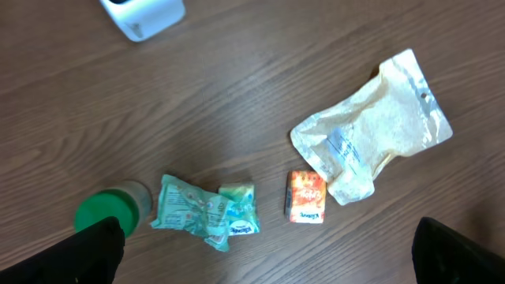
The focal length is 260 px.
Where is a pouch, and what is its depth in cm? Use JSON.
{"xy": [371, 135], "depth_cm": 38.2}
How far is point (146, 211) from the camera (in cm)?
35.3
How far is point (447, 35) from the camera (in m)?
0.423
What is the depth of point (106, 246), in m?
0.083
